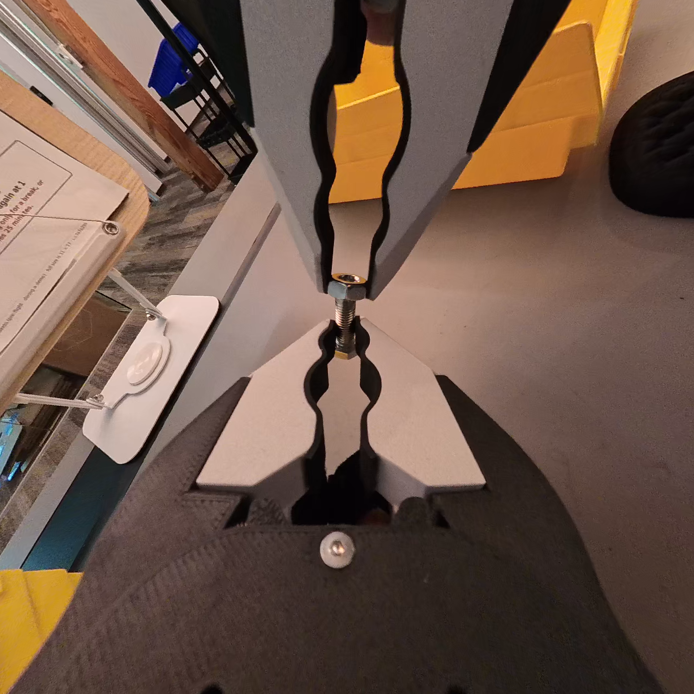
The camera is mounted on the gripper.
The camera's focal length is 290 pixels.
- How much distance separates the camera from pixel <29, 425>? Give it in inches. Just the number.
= 78.4
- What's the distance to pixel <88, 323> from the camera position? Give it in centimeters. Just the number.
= 212.5
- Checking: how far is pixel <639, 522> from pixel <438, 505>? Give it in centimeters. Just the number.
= 14.6
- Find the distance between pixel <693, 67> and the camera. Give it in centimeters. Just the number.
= 22.7
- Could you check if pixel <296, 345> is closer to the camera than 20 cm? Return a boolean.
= true
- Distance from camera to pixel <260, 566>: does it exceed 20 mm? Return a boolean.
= true
